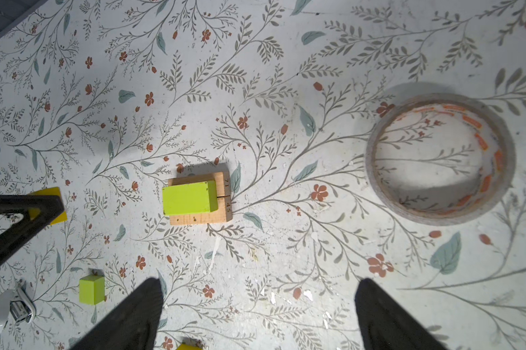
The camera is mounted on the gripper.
[request] From the camera's view, does putting your hand on the left side of the lime-green bar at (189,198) and pushing move the lime-green bar toward the lime-green cube at (93,283)?
[reply] no
[request] From the camera's view, to which side is the gripper displaced from the lime-green cube at (93,283), right or left?
[reply] right
[request] If the picture were mirrored top-to-bottom, would the lime-green cube at (93,283) then sit nearer the top edge than the lime-green bar?
[reply] yes
